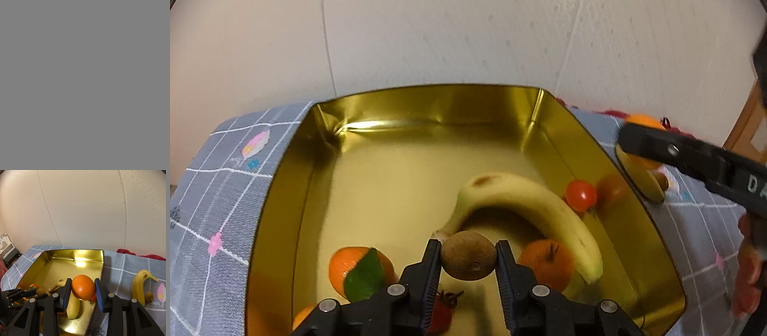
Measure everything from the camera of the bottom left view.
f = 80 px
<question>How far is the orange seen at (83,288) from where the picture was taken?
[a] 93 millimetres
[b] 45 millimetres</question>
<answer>[a] 93 millimetres</answer>
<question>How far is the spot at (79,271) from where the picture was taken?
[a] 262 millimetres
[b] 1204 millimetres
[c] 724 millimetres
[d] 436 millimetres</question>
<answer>[a] 262 millimetres</answer>
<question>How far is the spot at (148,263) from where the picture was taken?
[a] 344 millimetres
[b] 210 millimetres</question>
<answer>[b] 210 millimetres</answer>
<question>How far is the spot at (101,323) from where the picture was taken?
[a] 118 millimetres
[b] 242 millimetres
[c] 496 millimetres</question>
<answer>[a] 118 millimetres</answer>
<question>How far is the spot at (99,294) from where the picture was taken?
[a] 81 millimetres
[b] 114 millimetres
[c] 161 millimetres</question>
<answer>[a] 81 millimetres</answer>
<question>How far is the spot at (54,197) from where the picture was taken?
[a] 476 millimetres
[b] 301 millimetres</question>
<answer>[b] 301 millimetres</answer>
